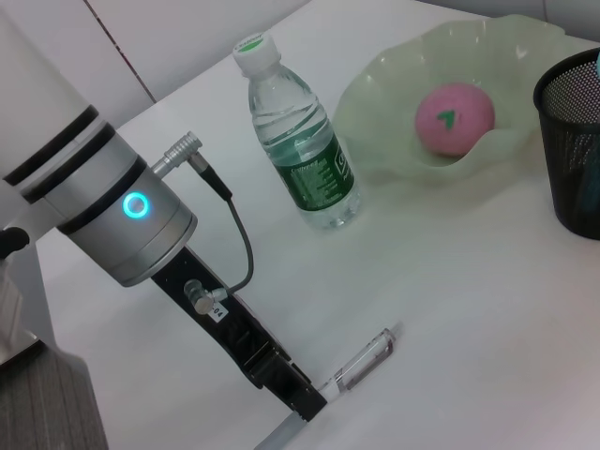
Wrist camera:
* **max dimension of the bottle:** 18.3 centimetres.
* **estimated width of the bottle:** 6.0 centimetres.
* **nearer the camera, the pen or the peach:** The pen.
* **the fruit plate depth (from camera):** 57.8 centimetres.
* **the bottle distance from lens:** 45.6 centimetres.
